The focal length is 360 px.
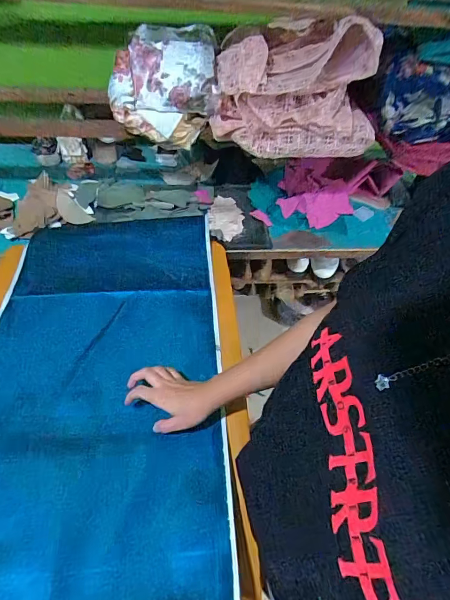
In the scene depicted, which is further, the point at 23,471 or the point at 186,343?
the point at 186,343

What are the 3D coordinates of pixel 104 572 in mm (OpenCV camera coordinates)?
(-142, 321, 429)

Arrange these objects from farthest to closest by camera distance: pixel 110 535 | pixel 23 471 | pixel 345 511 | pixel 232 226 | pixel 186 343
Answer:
pixel 232 226, pixel 186 343, pixel 23 471, pixel 110 535, pixel 345 511

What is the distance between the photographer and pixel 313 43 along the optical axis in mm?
666

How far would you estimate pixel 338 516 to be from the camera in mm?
209

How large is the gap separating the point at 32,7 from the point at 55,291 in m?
0.550

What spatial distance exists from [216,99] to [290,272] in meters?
0.602

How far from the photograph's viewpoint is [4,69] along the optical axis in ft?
3.442

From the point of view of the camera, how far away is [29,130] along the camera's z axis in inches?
29.92

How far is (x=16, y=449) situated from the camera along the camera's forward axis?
0.537 m

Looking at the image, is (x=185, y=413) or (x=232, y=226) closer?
(x=185, y=413)

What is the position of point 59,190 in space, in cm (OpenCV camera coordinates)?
(-42.9, -28.4, 94.5)

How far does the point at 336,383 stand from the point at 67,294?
59.5 cm

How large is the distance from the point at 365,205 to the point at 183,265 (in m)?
0.595

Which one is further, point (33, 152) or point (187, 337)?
point (33, 152)

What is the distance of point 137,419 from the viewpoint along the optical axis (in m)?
0.578

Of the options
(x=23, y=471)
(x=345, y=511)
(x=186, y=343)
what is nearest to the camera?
(x=345, y=511)

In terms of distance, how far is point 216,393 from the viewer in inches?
20.28

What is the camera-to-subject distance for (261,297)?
137.6 cm

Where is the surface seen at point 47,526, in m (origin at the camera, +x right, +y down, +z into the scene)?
(-0.228, 0.291, 0.467)

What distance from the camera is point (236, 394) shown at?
0.511 meters

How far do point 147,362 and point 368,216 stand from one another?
0.744 metres

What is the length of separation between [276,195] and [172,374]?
636 millimetres
